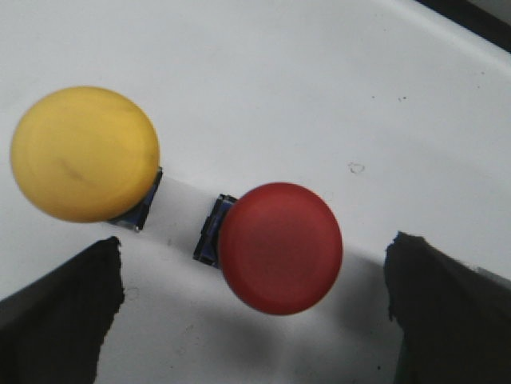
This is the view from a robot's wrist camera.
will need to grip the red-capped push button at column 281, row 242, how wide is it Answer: Just about 0.038 meters.
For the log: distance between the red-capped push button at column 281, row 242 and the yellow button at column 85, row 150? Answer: About 0.060 meters apart.
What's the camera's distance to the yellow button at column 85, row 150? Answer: 0.106 meters or so.
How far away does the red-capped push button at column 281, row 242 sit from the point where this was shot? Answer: Somewhere near 0.114 meters.
